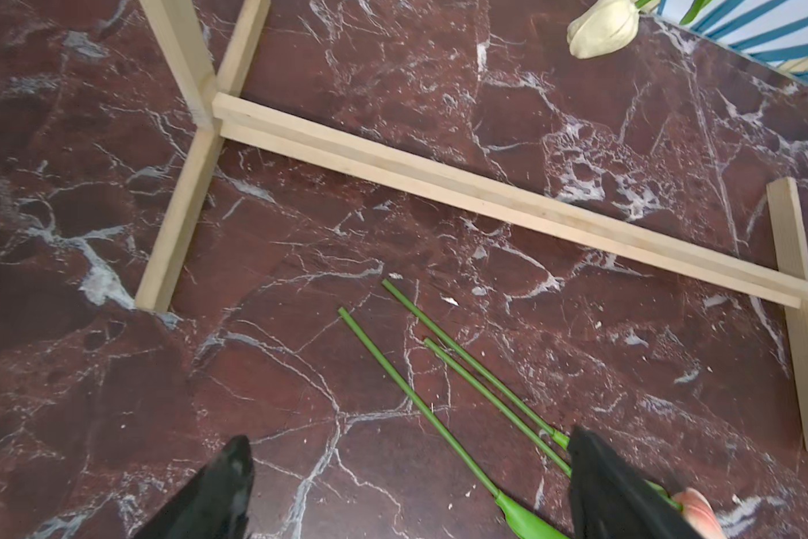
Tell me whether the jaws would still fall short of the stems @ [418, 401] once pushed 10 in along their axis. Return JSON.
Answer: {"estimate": false}
